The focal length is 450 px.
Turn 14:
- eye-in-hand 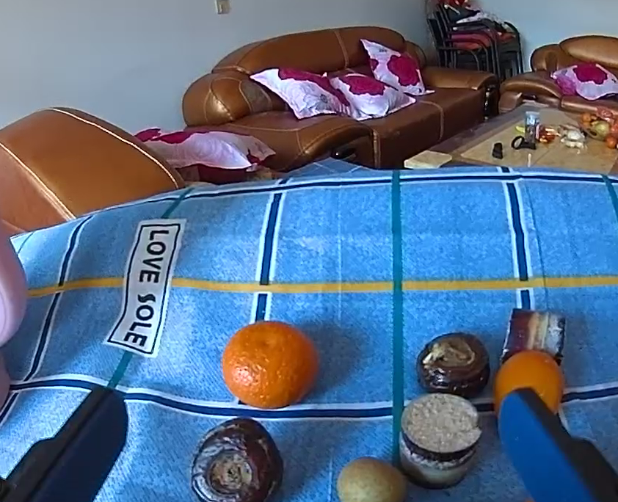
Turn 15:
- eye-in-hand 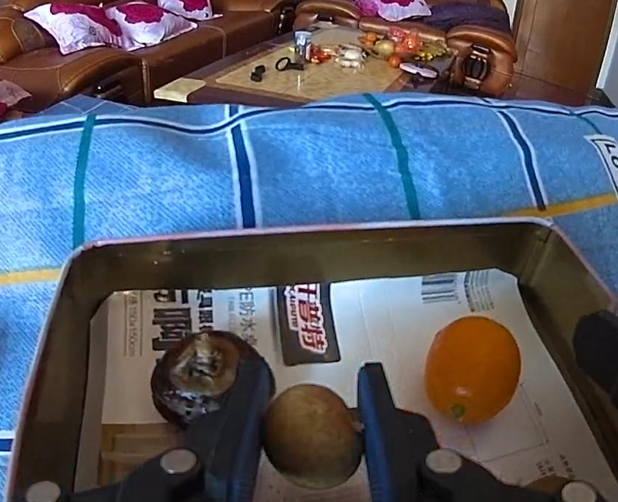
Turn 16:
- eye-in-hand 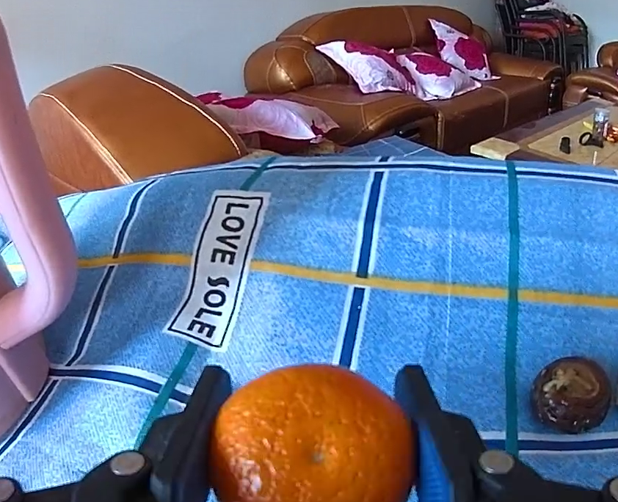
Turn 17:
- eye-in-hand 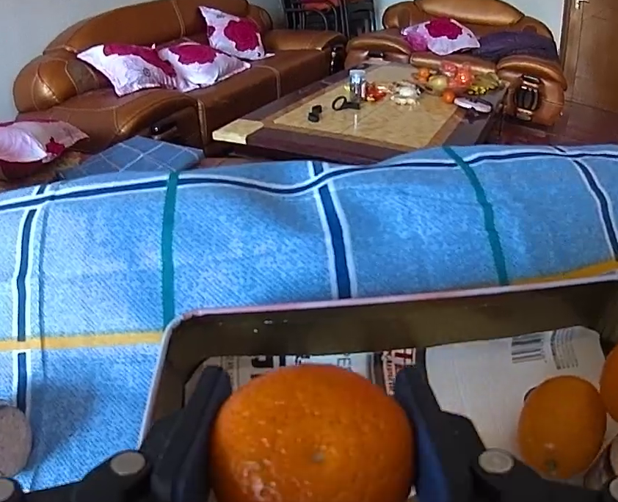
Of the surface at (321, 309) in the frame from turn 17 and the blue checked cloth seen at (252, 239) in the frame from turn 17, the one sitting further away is the blue checked cloth seen at (252, 239) in the frame from turn 17.
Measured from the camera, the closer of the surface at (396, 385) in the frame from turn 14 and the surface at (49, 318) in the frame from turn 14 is the surface at (396, 385) in the frame from turn 14.
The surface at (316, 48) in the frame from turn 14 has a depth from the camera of 264cm.
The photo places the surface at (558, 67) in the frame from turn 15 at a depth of 342cm.
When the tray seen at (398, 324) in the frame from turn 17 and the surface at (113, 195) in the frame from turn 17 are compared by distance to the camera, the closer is the tray seen at (398, 324) in the frame from turn 17.
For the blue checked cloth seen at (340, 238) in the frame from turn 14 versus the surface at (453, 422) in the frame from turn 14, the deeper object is the blue checked cloth seen at (340, 238) in the frame from turn 14.
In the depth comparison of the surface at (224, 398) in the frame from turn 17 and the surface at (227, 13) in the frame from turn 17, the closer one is the surface at (224, 398) in the frame from turn 17.
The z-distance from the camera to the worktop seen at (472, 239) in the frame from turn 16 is 23cm.
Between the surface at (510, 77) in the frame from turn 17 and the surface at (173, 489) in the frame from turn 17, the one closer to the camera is the surface at (173, 489) in the frame from turn 17.
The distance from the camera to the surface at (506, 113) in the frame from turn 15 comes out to 24cm.
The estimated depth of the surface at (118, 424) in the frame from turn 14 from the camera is 10cm.
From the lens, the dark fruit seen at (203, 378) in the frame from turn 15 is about 14cm away.
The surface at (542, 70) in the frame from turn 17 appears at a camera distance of 252cm.
